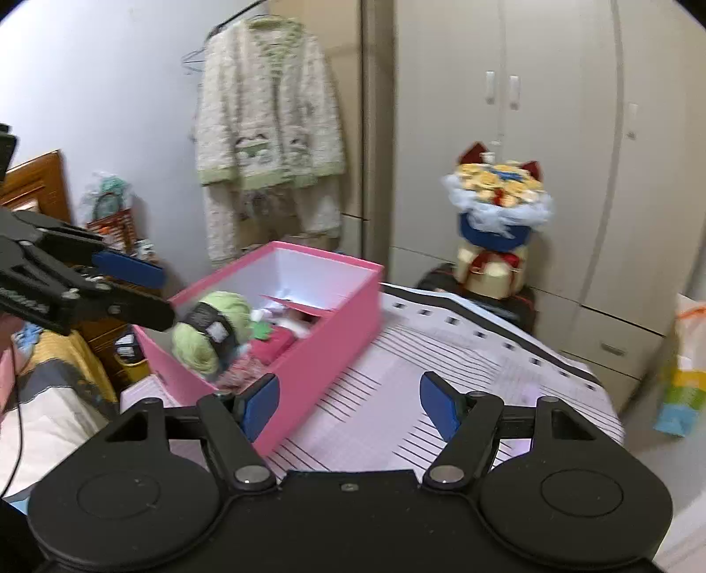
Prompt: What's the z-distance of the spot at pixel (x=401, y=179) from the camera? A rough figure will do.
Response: 105 cm.

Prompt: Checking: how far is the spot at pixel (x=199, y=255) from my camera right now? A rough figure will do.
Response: 166 cm.

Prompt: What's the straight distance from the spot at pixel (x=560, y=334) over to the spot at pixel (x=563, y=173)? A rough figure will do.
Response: 53 cm.

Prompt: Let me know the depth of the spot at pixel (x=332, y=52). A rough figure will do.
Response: 104 cm.

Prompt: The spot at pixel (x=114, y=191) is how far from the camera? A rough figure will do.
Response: 110 cm.

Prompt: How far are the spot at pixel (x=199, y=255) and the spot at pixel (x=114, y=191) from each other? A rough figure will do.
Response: 64 cm.

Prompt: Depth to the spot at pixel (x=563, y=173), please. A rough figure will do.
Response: 73 cm.

